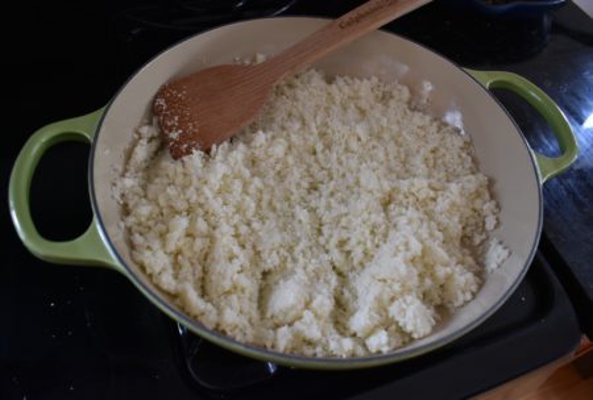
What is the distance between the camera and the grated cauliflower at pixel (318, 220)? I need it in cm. Approximately 58.6 cm.
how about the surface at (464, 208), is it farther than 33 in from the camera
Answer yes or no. No.
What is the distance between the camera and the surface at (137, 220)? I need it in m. Approximately 0.553 m.
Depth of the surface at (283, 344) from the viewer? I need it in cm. Approximately 51.4 cm.
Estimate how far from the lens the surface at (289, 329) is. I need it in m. Approximately 0.522 m.
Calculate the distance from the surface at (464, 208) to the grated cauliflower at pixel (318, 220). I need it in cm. Approximately 10.2 cm.
